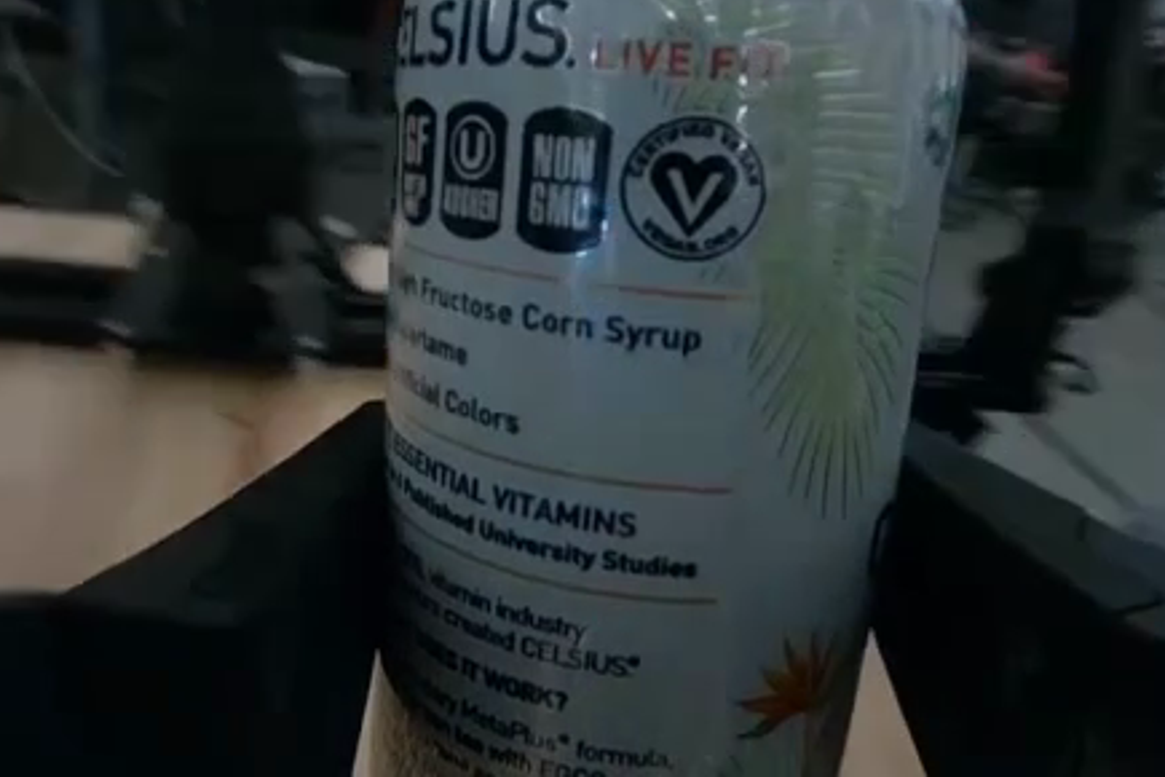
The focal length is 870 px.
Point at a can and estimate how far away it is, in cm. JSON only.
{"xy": [681, 25], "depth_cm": 6.6}
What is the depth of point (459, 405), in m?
0.077
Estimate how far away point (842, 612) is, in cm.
8.1
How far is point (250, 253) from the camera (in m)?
0.510
